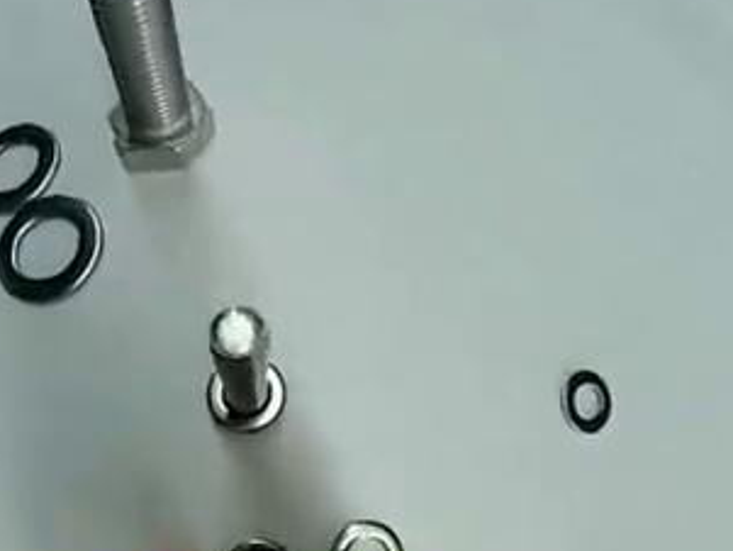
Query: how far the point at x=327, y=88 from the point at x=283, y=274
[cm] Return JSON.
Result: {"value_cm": 7.5}
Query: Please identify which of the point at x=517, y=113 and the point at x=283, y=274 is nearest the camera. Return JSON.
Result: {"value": "point at x=283, y=274"}
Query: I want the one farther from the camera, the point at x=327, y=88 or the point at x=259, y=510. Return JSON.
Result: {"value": "point at x=327, y=88"}
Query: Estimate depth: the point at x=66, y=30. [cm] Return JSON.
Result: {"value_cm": 17.3}
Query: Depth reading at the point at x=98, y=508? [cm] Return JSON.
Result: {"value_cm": 11.0}
